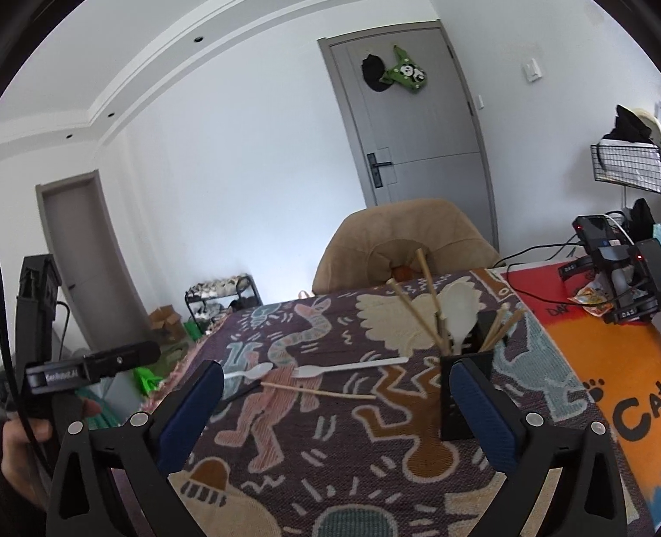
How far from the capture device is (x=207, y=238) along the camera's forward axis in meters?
2.087

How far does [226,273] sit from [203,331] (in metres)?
0.586

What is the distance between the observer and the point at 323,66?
1.452m

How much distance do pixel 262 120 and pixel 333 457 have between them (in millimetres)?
1967

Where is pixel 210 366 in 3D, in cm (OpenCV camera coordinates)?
(-5.0, 4.0, 9.8)

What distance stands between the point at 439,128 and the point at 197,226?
199.4cm

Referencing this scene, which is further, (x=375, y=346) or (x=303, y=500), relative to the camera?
(x=375, y=346)

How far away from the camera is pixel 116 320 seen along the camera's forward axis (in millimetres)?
2013

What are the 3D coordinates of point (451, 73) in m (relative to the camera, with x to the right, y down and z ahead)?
(0.783, -1.319, 1.300)

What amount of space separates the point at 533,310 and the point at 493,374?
7.06 inches

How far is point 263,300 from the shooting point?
2.195 meters

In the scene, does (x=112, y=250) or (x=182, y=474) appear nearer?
(x=182, y=474)

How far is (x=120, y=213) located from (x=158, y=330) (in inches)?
52.49

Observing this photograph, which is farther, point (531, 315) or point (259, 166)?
point (259, 166)

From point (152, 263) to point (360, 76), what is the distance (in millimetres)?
2511

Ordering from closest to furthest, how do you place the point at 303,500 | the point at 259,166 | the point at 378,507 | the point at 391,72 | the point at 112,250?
the point at 378,507
the point at 303,500
the point at 391,72
the point at 259,166
the point at 112,250

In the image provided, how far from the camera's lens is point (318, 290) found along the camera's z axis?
0.855 metres

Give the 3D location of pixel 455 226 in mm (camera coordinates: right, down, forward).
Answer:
(341, -119, 672)

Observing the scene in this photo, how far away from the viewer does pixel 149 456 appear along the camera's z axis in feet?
0.152

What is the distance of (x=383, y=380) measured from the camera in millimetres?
341

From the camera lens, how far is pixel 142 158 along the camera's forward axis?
6.305 ft

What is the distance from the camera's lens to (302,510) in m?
0.183

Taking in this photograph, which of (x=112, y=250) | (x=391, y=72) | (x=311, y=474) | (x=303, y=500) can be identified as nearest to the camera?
(x=303, y=500)
